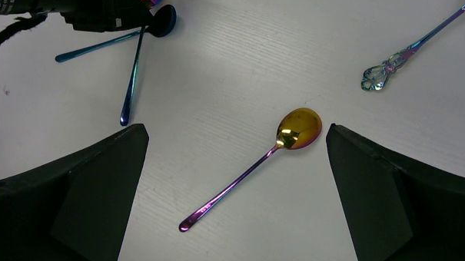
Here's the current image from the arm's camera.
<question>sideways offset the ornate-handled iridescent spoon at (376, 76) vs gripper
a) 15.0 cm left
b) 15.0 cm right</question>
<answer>b) 15.0 cm right</answer>
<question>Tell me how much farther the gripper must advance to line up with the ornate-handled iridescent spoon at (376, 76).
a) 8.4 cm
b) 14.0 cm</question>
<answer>b) 14.0 cm</answer>
